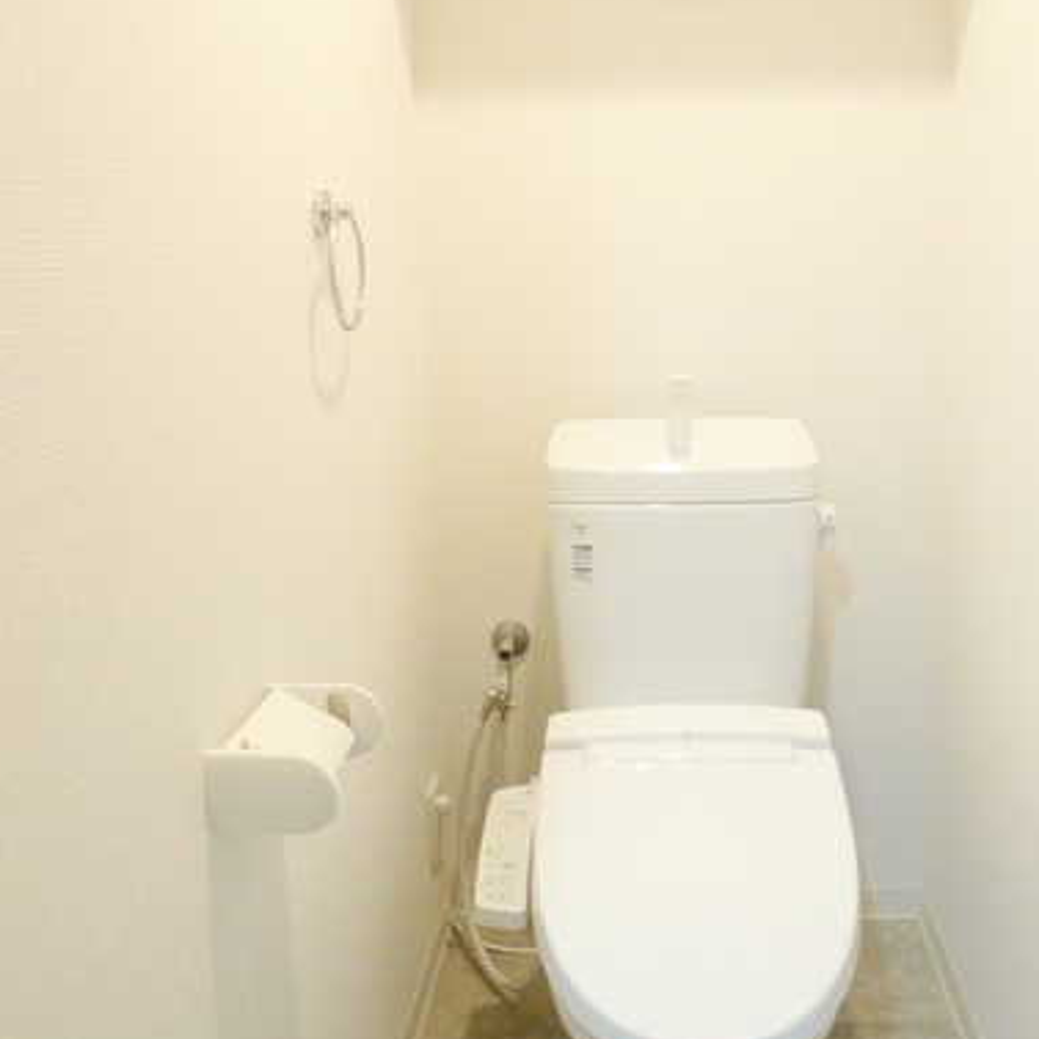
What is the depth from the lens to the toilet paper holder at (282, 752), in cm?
115.9
